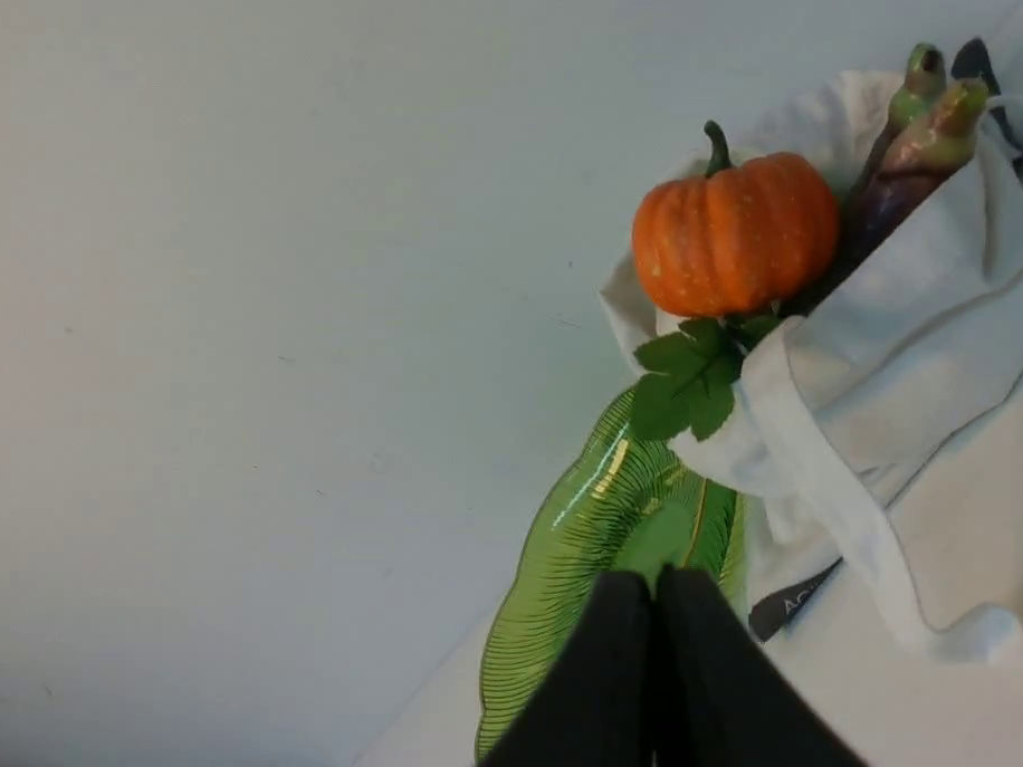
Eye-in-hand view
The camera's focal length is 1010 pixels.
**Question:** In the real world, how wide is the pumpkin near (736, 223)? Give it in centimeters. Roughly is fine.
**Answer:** 9 centimeters

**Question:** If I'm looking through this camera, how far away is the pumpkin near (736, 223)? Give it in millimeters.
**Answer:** 424 millimeters

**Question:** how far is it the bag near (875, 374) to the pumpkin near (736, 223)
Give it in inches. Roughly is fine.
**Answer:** 3 inches

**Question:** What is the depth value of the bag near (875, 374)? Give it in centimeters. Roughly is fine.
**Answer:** 42 centimeters

